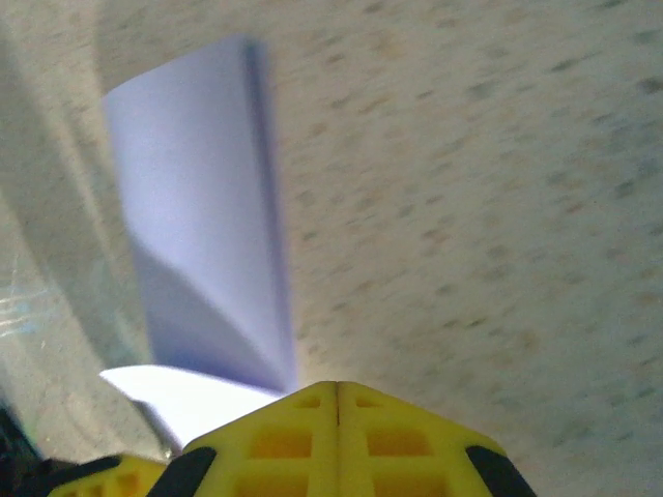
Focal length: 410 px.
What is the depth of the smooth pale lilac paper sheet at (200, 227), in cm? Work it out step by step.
Real size ~ 12.0 cm
Endpoints: (182, 57), (216, 377)
Size in pixels = sqrt((216 - 182)**2 + (377 - 57)**2) = 322 px
Distance from the camera = focal length * real size / size in pixels = 410 * 12.0 / 322 = 15.3 cm
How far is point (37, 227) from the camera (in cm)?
26.9
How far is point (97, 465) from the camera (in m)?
0.176
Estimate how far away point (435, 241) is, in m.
0.093
